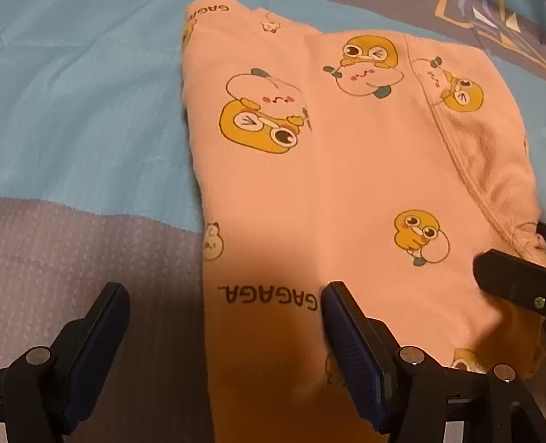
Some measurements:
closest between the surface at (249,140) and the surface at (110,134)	The surface at (249,140)
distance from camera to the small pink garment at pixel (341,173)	0.144 metres
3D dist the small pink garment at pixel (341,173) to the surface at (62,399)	0.128 metres
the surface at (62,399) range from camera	0.059 metres
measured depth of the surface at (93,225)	0.136 metres
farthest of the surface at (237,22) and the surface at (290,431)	The surface at (237,22)
